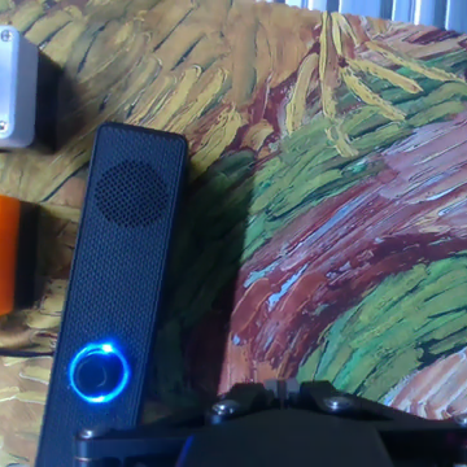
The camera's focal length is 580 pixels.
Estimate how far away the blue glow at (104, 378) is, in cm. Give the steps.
Real span ≈ 3.6 cm
Edge pixels: (78, 352), (119, 393)
Span in pixels = √((119 - 78)² + (393 - 352)²) = 58 px
Depth = focal length · real span / span in pixels = 580 · 3.6 / 58 = 36.0 cm
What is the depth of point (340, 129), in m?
0.43
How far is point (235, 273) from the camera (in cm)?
42.3
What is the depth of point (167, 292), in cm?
42.2
